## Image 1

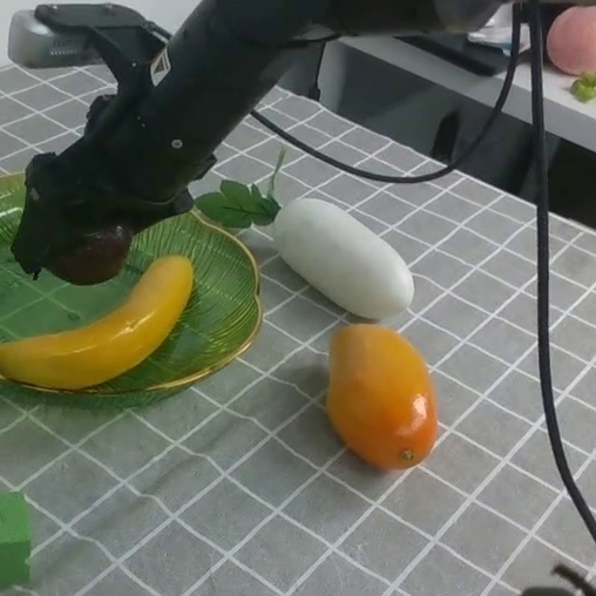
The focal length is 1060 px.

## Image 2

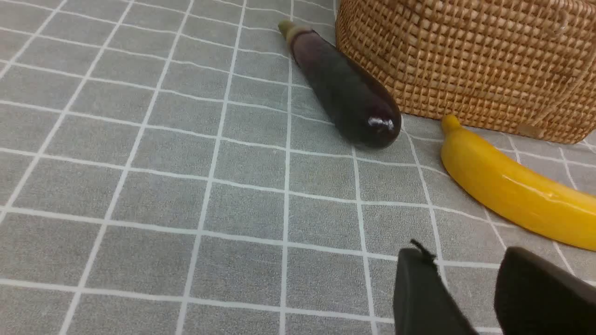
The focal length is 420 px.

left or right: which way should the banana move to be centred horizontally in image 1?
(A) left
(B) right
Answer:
B
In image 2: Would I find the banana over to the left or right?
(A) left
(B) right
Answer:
B
